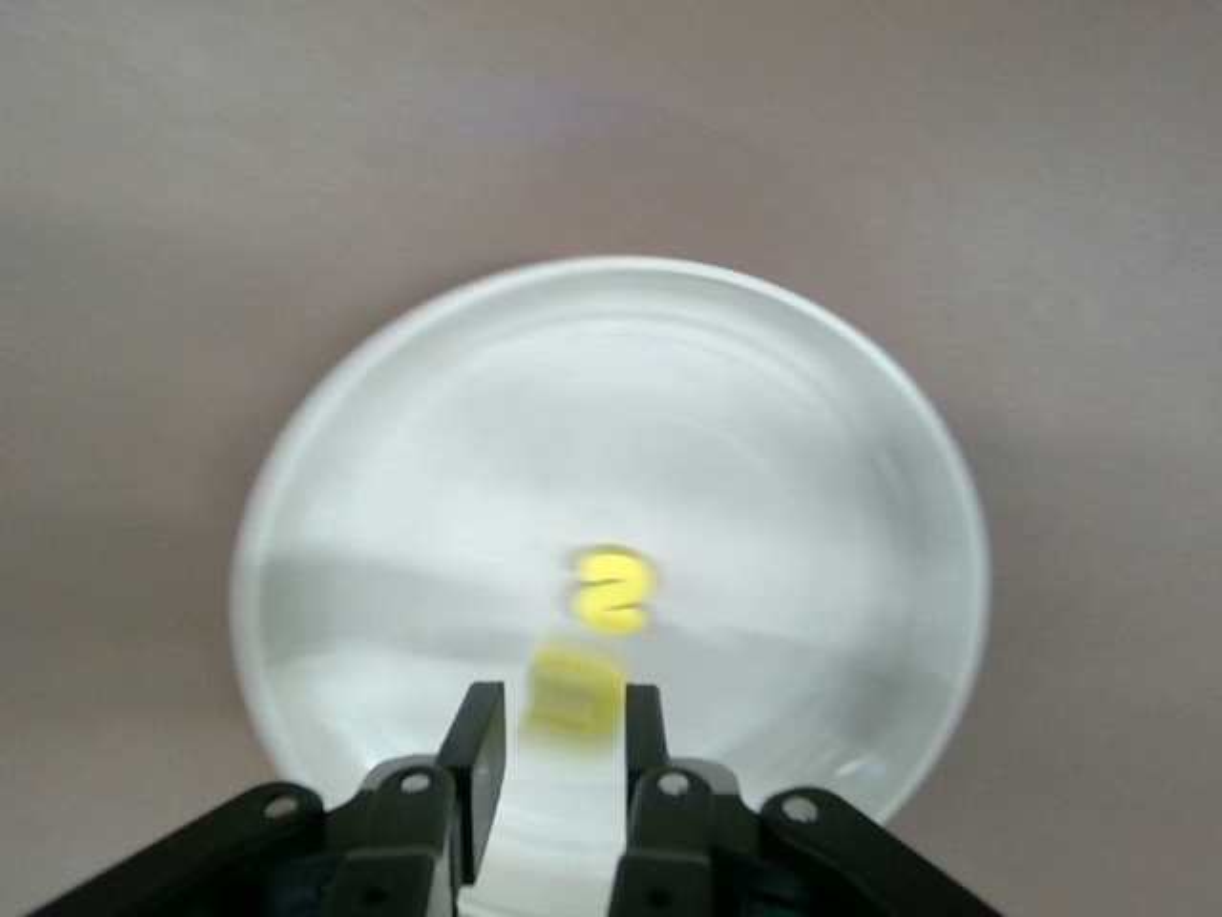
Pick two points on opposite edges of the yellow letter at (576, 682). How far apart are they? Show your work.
Actual span ≈ 2.7 cm
Endpoints: (568, 741), (582, 645)
Span in the image = √((582 - 568)² + (741 - 645)²) = 97 px
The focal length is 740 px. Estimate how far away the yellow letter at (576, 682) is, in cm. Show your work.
Depth = focal length · actual span / span in the image = 740 · 2.7 / 97 = 20.6 cm
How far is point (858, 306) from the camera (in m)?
0.205
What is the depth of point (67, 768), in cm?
22.5
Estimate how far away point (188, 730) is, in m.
0.225
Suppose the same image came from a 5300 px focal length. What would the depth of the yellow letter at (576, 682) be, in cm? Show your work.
Depth = focal length · actual span / span in the image = 5300 · 2.7 / 97 = 147.5 cm
